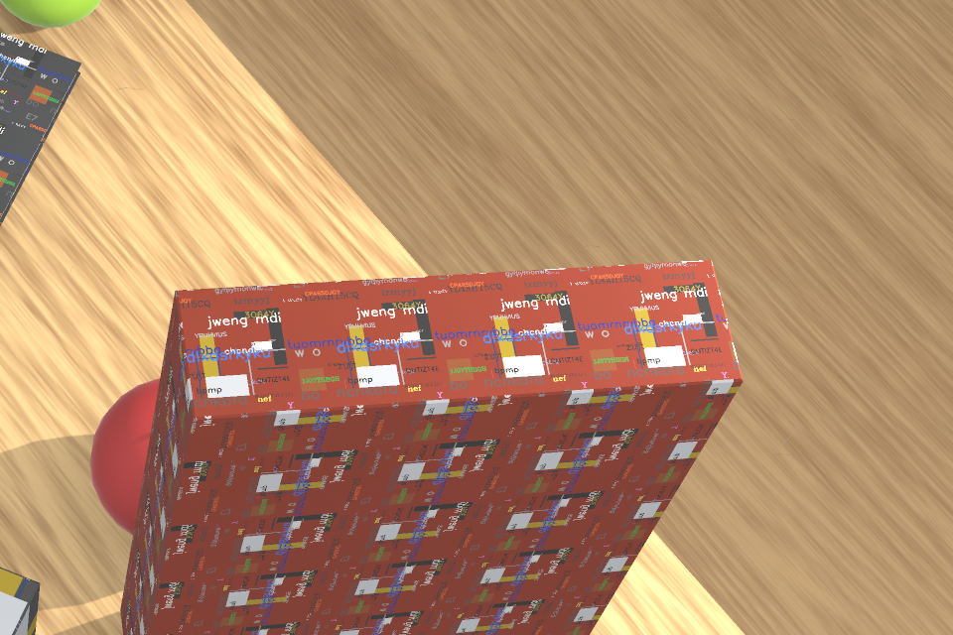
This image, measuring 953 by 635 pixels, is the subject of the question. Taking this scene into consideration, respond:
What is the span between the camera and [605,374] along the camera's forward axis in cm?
84.7

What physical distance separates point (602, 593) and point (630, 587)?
11.1cm

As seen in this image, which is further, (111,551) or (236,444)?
(111,551)

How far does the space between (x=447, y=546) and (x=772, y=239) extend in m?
1.502

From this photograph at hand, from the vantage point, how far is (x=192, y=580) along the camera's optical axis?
0.926 metres

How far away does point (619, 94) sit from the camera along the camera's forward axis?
8.056ft

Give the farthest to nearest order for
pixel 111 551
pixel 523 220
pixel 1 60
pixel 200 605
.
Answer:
pixel 523 220 → pixel 1 60 → pixel 111 551 → pixel 200 605

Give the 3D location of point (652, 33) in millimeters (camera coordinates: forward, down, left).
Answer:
(2504, -297, -184)

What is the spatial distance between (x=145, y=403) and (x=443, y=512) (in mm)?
196

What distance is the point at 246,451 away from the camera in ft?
2.742

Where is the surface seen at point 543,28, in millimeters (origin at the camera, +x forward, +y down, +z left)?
(2479, -299, -69)

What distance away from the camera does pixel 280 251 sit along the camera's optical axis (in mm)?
1180

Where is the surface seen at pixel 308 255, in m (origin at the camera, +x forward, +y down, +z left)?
(1.182, -0.031, 0.083)

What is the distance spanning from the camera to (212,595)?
94.3 cm

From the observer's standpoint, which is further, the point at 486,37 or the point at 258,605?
the point at 486,37

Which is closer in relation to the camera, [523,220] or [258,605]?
[258,605]

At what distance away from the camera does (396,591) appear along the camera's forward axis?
973 mm

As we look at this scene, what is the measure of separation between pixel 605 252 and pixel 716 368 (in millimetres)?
1500

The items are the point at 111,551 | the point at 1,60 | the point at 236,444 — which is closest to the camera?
the point at 236,444

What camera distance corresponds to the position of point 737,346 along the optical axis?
91.71 inches

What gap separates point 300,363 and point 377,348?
0.092ft

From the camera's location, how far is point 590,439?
0.877m

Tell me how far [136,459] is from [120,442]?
1.2 centimetres
